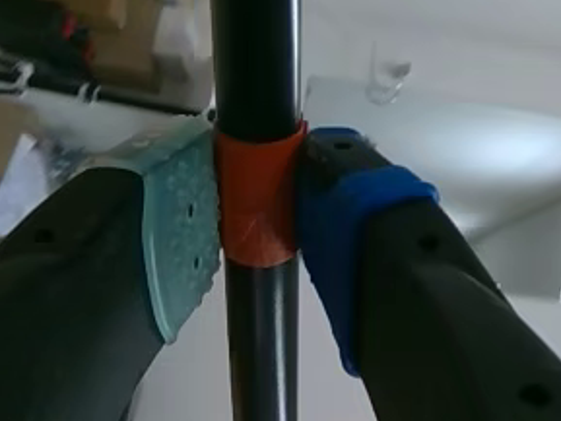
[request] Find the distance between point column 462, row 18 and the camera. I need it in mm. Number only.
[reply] 2294
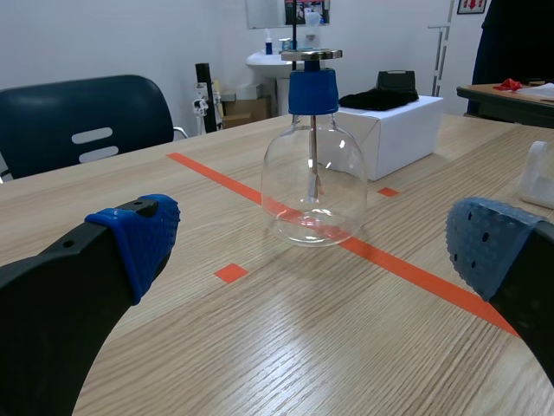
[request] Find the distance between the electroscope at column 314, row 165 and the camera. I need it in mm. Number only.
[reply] 263
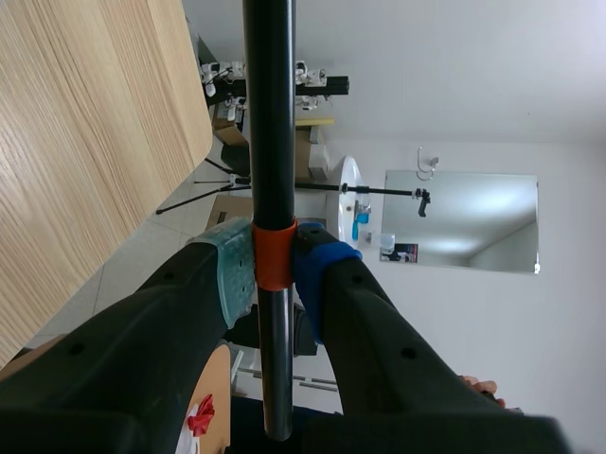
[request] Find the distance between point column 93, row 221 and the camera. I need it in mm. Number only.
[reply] 364
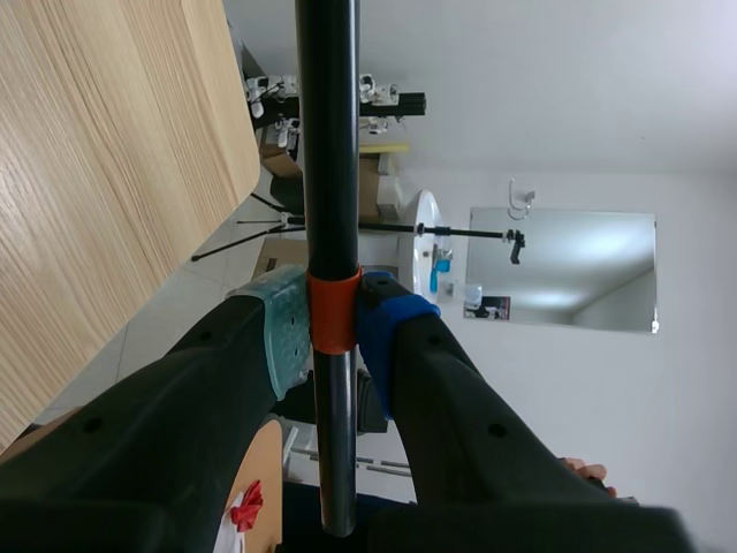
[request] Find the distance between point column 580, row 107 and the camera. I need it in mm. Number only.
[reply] 1811
